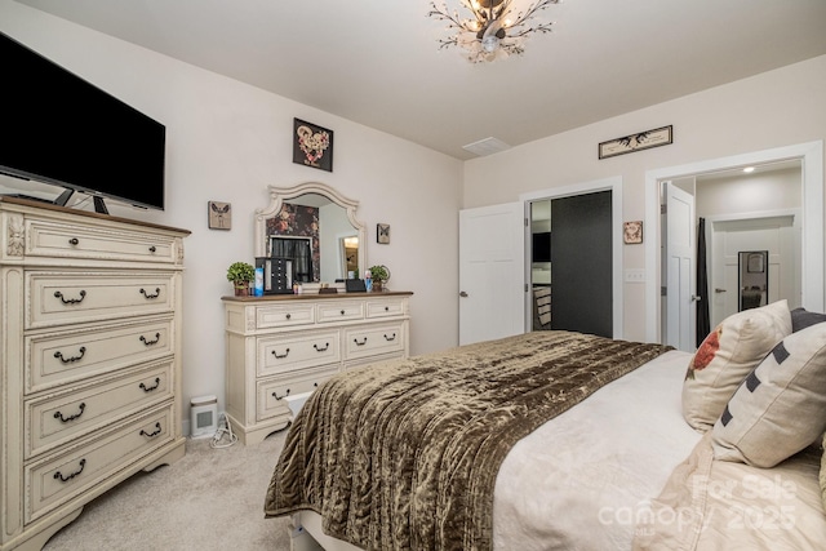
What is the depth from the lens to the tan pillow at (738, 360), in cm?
97.4
